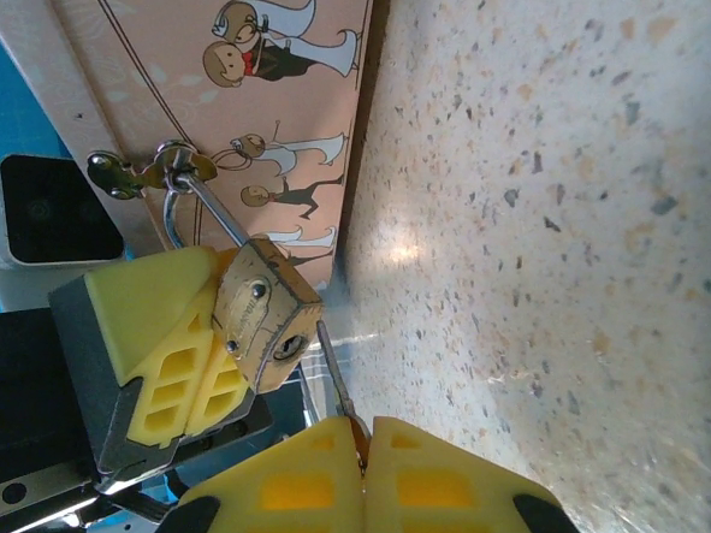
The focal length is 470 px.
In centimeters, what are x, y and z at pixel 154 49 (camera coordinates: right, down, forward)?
(-4.8, -5.2, 11.2)

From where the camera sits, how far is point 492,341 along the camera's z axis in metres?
0.10

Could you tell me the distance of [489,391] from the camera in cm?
10.3

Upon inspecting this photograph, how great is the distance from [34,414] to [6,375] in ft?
0.05

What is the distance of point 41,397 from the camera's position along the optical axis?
0.15 metres

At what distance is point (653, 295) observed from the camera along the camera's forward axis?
0.183ft

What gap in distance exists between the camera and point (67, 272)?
0.601ft

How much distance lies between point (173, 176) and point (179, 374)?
0.06 meters

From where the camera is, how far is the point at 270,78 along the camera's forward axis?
125 millimetres

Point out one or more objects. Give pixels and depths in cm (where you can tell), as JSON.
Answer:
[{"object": "hasp", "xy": [126, 175], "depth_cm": 14.2}, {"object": "padlock", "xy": [256, 313], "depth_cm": 11.4}, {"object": "key", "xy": [339, 388]}, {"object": "pink tin", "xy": [260, 98], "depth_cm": 13.0}]

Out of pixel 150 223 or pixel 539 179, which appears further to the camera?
pixel 150 223

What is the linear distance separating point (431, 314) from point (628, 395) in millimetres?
72

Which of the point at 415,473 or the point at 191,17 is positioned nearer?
the point at 415,473

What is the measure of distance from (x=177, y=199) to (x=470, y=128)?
10.4cm

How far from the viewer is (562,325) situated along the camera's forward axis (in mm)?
74

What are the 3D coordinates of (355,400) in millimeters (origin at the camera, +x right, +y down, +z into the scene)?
(0, 79, 279)

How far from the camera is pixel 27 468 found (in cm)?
14.5

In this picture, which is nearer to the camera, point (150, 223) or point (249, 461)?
point (249, 461)
